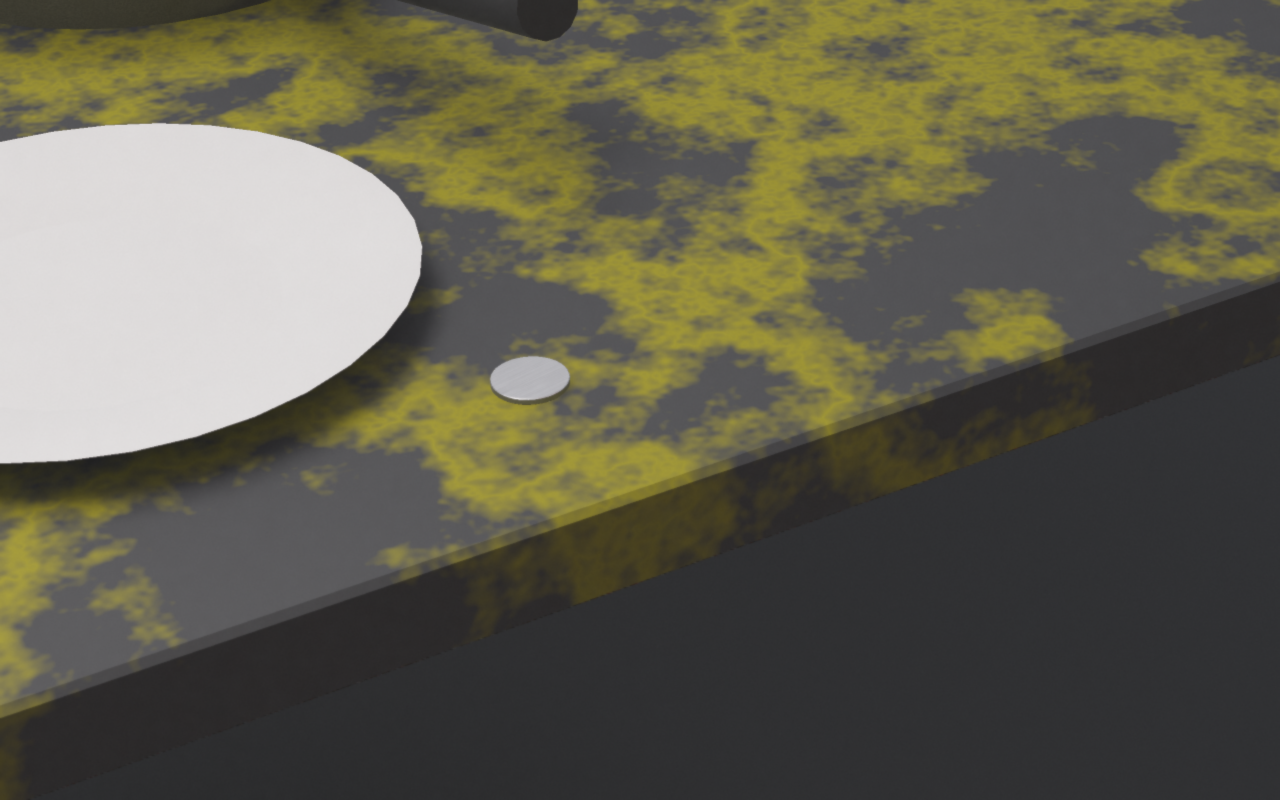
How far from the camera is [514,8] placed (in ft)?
2.451

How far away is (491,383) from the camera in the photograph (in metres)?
0.695

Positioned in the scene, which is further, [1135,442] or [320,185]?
[1135,442]

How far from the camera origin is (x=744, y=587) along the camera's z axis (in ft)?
6.844

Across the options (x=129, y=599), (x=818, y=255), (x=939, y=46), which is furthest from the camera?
(x=939, y=46)

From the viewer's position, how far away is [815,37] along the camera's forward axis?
880 mm

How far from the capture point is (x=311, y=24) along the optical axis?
0.901 metres

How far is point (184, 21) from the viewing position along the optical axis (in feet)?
2.972

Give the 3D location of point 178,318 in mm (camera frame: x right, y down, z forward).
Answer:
(-132, -23, 725)

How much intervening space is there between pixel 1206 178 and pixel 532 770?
119.8 centimetres

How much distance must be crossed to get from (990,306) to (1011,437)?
40mm

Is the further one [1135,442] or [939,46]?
[1135,442]

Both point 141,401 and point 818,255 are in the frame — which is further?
point 818,255

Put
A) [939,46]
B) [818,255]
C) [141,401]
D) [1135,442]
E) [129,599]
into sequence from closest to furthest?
[129,599], [141,401], [818,255], [939,46], [1135,442]

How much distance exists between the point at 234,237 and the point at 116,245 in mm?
35

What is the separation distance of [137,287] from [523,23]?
137 mm

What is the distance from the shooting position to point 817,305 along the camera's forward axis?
0.729 meters

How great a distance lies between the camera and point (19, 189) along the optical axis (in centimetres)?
78.0

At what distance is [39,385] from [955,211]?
277 millimetres

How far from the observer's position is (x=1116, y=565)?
2097 mm

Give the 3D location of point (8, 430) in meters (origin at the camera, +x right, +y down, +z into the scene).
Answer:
(-0.165, 0.008, 0.665)

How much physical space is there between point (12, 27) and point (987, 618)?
128.1cm

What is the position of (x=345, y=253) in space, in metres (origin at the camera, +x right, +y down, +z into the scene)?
(-0.086, -0.043, 0.739)
